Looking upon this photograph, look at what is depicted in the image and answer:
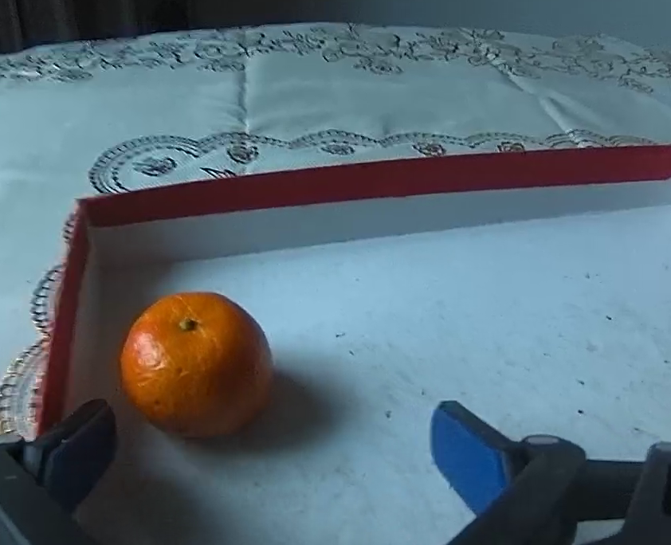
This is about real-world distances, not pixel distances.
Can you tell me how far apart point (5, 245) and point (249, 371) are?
0.16 metres

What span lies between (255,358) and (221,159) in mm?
174

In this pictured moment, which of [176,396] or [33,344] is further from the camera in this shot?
[33,344]

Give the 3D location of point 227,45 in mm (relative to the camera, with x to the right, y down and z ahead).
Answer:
(-86, -187, 459)

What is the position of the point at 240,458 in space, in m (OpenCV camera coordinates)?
(-0.027, 0.054, 0.166)

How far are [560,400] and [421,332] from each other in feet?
0.18

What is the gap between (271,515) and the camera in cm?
15.1

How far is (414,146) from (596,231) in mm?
116

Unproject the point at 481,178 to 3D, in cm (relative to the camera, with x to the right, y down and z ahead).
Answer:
(6.5, -4.1, 25.4)

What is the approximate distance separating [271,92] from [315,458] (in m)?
0.28

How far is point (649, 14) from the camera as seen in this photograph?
2.906 feet

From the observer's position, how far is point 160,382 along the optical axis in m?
0.15

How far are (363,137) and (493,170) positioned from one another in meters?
0.10

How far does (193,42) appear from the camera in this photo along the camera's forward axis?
1.543 ft

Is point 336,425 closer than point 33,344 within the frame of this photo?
Yes

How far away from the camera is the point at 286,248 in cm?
24.2

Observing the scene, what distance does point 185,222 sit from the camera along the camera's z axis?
0.743ft

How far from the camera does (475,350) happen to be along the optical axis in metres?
0.20

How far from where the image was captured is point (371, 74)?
1.369ft

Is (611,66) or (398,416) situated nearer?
(398,416)

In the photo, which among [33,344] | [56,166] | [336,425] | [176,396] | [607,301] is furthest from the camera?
[56,166]

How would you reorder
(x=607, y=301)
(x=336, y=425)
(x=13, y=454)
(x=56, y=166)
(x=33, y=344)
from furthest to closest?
(x=56, y=166) > (x=607, y=301) > (x=33, y=344) > (x=336, y=425) > (x=13, y=454)

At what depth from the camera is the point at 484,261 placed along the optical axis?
0.795 ft
